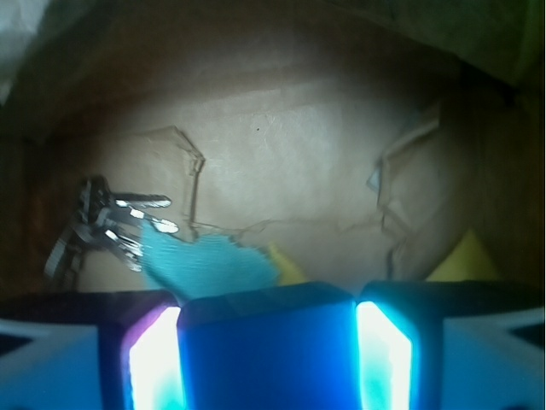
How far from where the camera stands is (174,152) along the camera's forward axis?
6.17 inches

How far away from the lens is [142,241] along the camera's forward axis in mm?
156

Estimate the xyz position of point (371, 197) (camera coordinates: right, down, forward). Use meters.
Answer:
(0.059, -0.006, 0.147)

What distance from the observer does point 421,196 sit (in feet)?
0.47

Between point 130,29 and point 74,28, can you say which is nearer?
point 74,28

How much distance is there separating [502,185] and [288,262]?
0.12 m

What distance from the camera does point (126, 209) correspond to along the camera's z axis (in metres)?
0.16

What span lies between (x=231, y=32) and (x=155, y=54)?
0.04 meters

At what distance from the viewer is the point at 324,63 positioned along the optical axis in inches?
5.47

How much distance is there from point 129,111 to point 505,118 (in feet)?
0.65

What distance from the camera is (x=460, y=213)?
141 mm

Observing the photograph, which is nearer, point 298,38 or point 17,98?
point 17,98

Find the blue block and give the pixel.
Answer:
[269, 350]

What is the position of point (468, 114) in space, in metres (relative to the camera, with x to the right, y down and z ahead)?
(0.105, -0.047, 0.134)

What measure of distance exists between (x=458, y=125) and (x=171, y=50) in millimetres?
148

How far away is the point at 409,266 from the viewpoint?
5.80 inches

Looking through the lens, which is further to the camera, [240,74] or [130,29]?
[240,74]

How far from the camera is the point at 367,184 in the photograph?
14.6 centimetres
